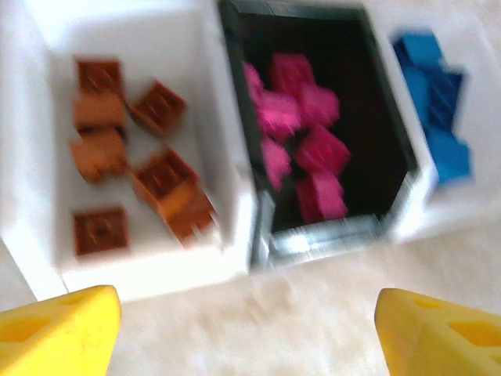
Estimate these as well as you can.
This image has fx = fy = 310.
Operator: Verify: TCP axis passes within 0.04m of the pink lego @ x=321, y=153.
[A] Yes [B] No
Robot: B
Operator: The blue lego @ x=449, y=153 closer than 0.091m to the fingertips?
[A] No [B] Yes
Robot: A
Operator: In gripper coordinates, how is the pink brick @ x=291, y=72 offset from the fingertips?
[A] left by 0.04m, down by 0.05m and forward by 0.22m [B] right by 0.04m, up by 0.05m and forward by 0.22m [C] right by 0.04m, down by 0.05m and forward by 0.22m [D] left by 0.04m, up by 0.05m and forward by 0.22m
Robot: B
Operator: which direction should the robot hand go, and how much, to face the white tray @ x=167, y=42 straight on
[A] left by 0.06m and down by 0.07m [B] right by 0.06m and down by 0.07m [C] left by 0.06m and up by 0.07m [D] right by 0.06m and up by 0.07m
Robot: C
Operator: In this picture, how far from the camera is the white tray @ x=167, y=42?
[A] 0.44m [B] 1.73m [C] 0.87m [D] 0.22m
Robot: D
Operator: Project the fingertip-to-pink lego @ x=321, y=153 vector onto the approach axis: how long is it?
[A] 0.25m [B] 0.17m [C] 0.12m
Robot: B
